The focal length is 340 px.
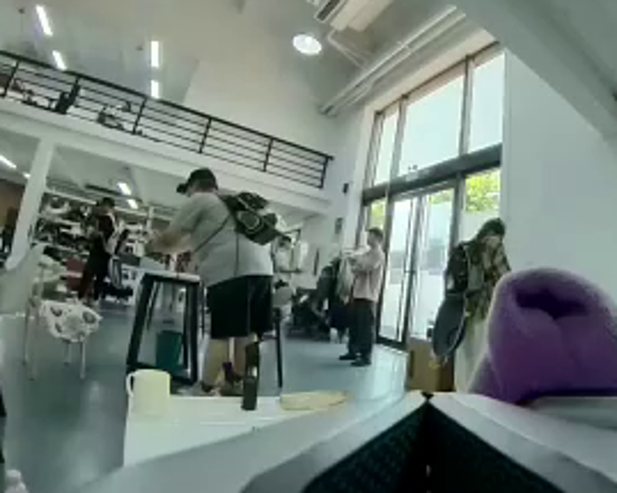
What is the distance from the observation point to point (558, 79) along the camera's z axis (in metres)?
1.777

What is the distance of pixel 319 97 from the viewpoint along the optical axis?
22.223ft

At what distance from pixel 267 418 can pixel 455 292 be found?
205.5cm

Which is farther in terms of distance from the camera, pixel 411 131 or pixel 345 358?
pixel 411 131

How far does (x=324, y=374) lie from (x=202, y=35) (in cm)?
564.9

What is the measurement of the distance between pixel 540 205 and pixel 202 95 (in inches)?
225.63

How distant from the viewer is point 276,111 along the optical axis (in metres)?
6.543

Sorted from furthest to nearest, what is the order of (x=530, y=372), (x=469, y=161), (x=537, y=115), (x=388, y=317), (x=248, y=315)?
(x=388, y=317)
(x=469, y=161)
(x=537, y=115)
(x=248, y=315)
(x=530, y=372)

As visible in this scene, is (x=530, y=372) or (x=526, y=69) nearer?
(x=530, y=372)

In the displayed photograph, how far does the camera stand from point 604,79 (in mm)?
1851

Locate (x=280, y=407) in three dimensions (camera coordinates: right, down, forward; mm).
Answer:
(-97, 468, 1011)

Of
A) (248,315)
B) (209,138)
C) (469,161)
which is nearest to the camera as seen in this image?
(248,315)

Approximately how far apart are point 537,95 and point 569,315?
384.7 centimetres

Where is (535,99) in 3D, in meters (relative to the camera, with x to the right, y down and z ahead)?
(2.259, -1.552, 2.850)

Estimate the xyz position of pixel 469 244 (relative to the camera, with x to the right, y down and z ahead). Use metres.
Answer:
(1.231, -0.008, 2.492)

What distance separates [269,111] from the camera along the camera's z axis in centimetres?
649.3

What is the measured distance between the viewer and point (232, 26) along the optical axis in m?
5.675

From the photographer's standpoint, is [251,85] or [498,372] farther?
[251,85]

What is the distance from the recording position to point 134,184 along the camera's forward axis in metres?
6.145

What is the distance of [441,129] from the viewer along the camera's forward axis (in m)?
4.761

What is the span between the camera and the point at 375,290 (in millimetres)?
4179

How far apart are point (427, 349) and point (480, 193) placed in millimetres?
2166

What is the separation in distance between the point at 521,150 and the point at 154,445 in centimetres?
365.5
